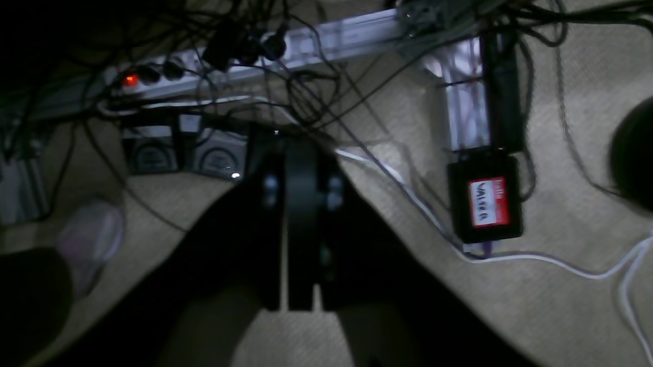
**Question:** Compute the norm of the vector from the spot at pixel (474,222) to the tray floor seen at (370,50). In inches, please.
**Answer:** No tray floor in view, so I can't say.

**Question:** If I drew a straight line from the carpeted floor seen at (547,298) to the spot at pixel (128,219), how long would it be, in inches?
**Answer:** They're about 32.6 inches apart.

